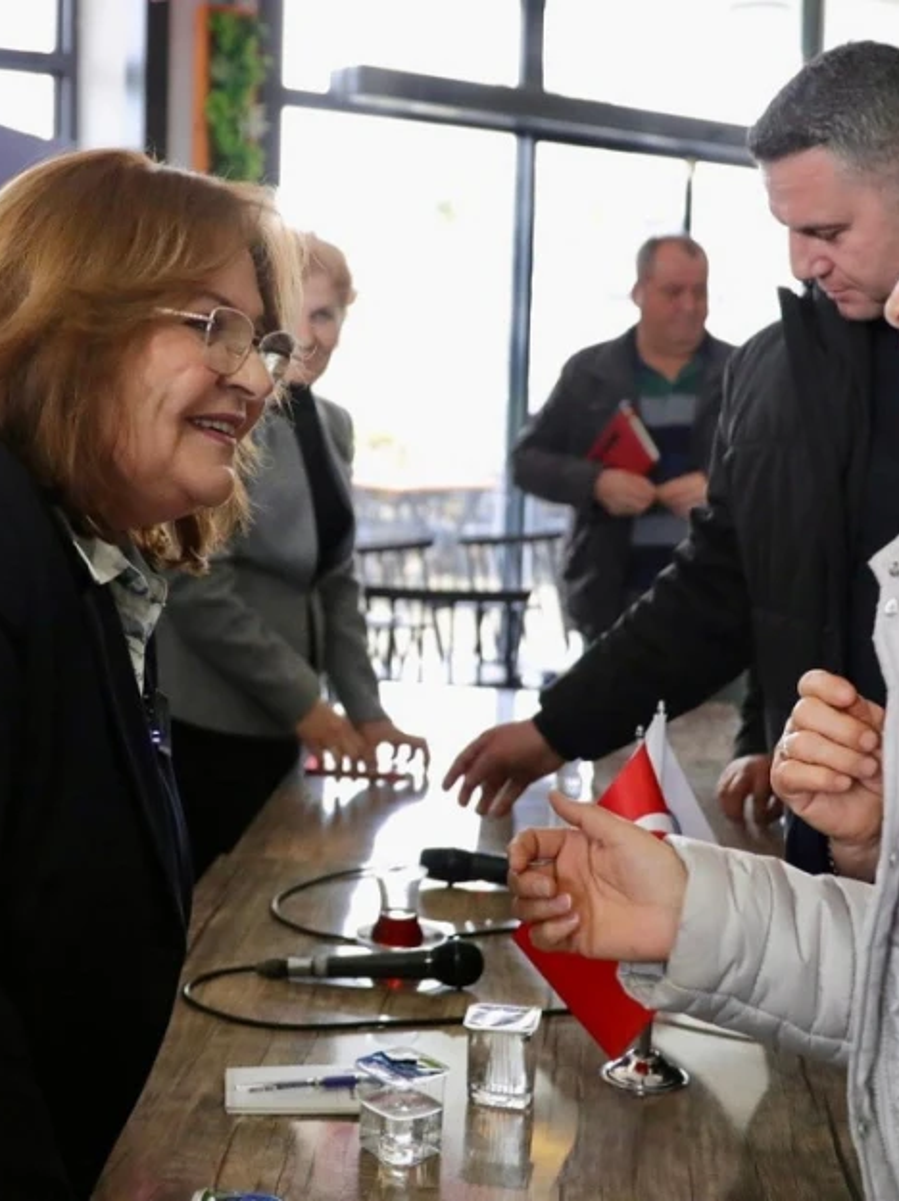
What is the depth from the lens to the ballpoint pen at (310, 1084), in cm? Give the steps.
Edges: (250, 1085), (359, 1081)
Physical size across the view: about 9.4 cm
Size in pixels = sqrt((359 - 250)^2 + (1085 - 1081)^2) = 109 px
Focal length: about 1870 px
Depth = focal length * physical size / size in pixels = 1870 * 9.4 / 109 = 161.3 cm
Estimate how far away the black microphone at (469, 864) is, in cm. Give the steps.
Edges: (419, 865), (509, 867)
Physical size across the view: about 11.3 cm
Size in pixels = sqrt((509 - 419)^2 + (867 - 865)^2) = 90 px
Depth = focal length * physical size / size in pixels = 1870 * 11.3 / 90 = 234.8 cm
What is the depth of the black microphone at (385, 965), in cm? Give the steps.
Edges: (258, 964), (485, 964)
Physical size across the view: about 23.3 cm
Size in pixels = 485 - 258 = 227 px
Depth = focal length * physical size / size in pixels = 1870 * 23.3 / 227 = 191.9 cm
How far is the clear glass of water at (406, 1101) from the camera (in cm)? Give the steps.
Edges: (400, 1047), (400, 1170)
Physical size across the view: about 9.8 cm
Size in pixels = 1170 - 1047 = 123 px
Depth = focal length * physical size / size in pixels = 1870 * 9.8 / 123 = 149.0 cm
